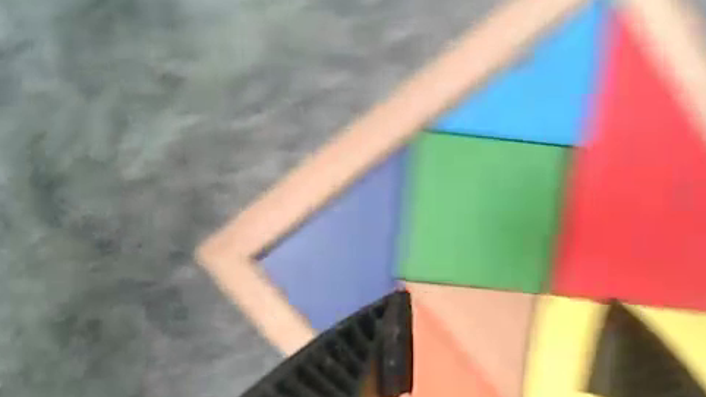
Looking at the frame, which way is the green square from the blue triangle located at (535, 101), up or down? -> down
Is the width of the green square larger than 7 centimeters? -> no
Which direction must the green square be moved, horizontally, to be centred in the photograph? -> left
